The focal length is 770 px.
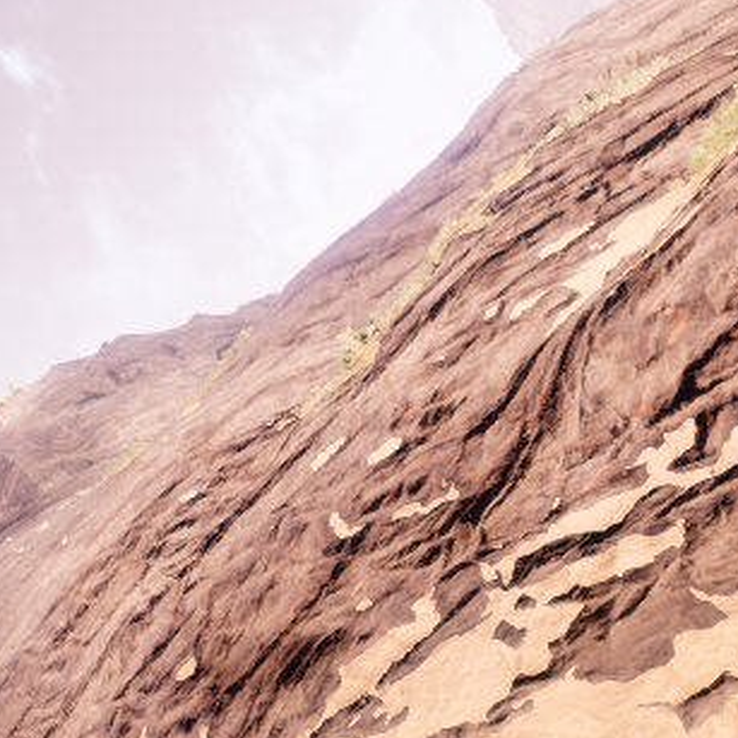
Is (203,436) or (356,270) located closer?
(203,436)

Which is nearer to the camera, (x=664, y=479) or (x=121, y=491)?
(x=664, y=479)

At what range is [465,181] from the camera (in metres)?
14.3

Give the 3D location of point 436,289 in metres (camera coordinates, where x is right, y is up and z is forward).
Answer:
(0.72, 0.83, 9.20)

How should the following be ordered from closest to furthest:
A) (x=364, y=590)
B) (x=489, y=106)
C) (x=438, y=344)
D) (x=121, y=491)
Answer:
(x=364, y=590), (x=438, y=344), (x=121, y=491), (x=489, y=106)

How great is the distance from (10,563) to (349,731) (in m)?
15.8

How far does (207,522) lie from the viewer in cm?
948

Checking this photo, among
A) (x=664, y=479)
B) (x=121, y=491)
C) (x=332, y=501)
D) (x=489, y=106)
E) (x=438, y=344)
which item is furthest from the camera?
(x=489, y=106)

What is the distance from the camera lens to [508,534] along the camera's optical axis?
467cm

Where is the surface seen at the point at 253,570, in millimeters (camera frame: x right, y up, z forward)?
(-1178, -2059, 7521)

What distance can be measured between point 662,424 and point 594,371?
785 millimetres

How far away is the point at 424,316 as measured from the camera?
8.84m

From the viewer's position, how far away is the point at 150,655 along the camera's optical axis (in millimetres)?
8168

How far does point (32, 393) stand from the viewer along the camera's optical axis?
35056 mm

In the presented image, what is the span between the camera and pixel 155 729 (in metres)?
6.94

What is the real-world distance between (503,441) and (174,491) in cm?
715

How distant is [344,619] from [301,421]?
14.2ft

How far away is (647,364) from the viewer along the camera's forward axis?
4.67 meters

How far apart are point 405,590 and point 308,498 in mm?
2647

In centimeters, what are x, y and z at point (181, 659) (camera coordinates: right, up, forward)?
(-196, -304, 750)

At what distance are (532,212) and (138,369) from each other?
29055 millimetres

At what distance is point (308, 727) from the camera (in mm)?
4729
